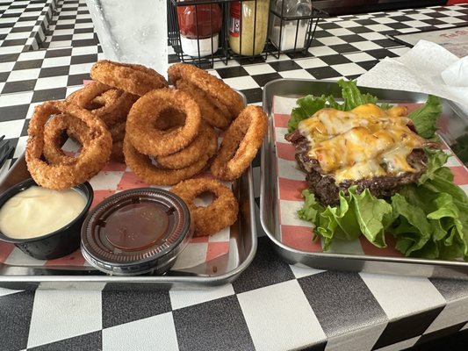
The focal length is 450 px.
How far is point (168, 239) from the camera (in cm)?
28.3
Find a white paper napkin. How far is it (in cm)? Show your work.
Position in the image: (423, 73)
Opposite edges: (357, 78), (467, 76)
Size in the image = sqrt((467 - 357)**2 + (78 - 76)**2) = 110 px
Physical size ~ 12.9 cm
Depth = focal length * physical size / size in the image = 450 * 12.9 / 110 = 52.8 cm
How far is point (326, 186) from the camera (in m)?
0.344
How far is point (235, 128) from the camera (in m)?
0.384
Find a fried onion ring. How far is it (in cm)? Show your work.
Position in the image: (157, 172)
Opposite edges: (126, 161), (200, 171)
Size in the image = sqrt((200 - 126)**2 + (171 - 161)**2) = 75 px
Physical size ~ 6.2 cm
Depth = focal length * physical size / size in the image = 450 * 6.2 / 75 = 37.2 cm
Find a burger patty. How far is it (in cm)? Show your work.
Position in the image: (330, 186)
Opposite edges: (300, 167), (416, 179)
Size in the image = sqrt((416 - 300)**2 + (179 - 167)**2) = 117 px
Physical size ~ 9.0 cm
Depth = focal length * physical size / size in the image = 450 * 9.0 / 117 = 34.6 cm
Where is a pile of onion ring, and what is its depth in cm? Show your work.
Position in the image: (150, 133)
Opposite edges: (31, 123), (261, 144)
Size in the image = sqrt((261 - 31)**2 + (144 - 123)**2) = 231 px
Physical size ~ 19.2 cm
Depth = focal length * physical size / size in the image = 450 * 19.2 / 231 = 37.4 cm
